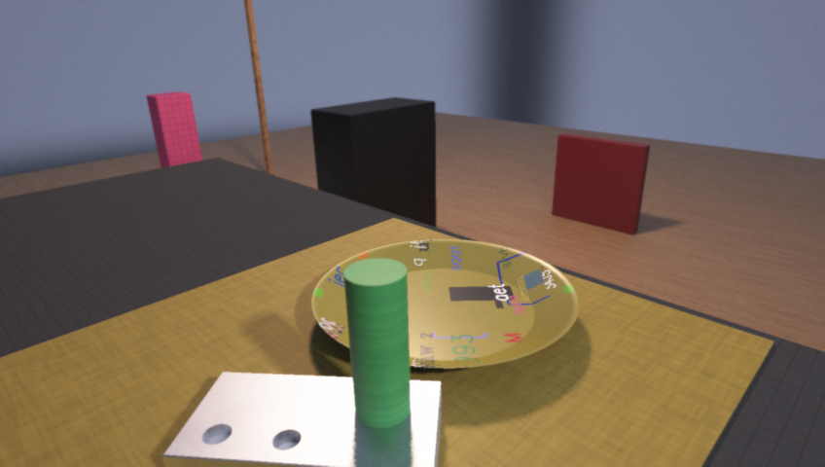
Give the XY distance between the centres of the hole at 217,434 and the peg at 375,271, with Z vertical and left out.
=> 6.9 cm.
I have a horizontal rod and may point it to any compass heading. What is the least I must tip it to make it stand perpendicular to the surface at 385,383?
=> 0 deg.
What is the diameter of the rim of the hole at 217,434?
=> 1.2 cm.
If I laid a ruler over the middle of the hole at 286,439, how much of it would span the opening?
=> 1.2 cm.
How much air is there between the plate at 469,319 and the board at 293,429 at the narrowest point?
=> 1.0 cm.
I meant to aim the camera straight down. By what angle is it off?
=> 68 deg.
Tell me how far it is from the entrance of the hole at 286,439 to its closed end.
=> 0.7 cm.
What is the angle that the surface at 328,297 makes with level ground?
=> 30 deg.
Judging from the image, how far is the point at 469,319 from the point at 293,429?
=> 13.7 cm.
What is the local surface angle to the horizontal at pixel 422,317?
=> 0 deg.
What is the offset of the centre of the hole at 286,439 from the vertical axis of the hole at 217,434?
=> 3.0 cm.
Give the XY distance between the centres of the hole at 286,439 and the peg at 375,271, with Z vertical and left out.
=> 4.2 cm.
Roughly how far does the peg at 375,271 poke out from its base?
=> 6.6 cm.
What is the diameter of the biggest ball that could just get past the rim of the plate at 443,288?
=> 16.3 cm.
